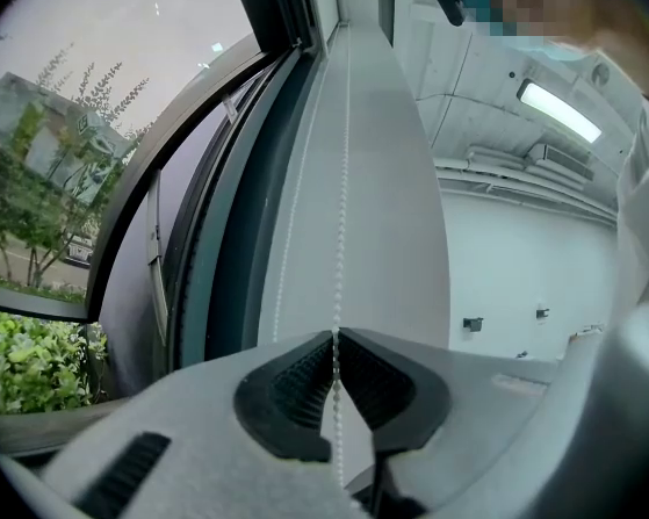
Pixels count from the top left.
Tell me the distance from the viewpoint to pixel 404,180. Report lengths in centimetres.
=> 21.6 cm
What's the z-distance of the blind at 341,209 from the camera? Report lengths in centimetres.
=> 22.3 cm
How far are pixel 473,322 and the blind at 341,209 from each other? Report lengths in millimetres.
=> 1898 mm
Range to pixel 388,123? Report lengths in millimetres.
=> 242 mm
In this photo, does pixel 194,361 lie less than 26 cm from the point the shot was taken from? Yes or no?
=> yes
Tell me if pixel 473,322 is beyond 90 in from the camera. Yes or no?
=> no
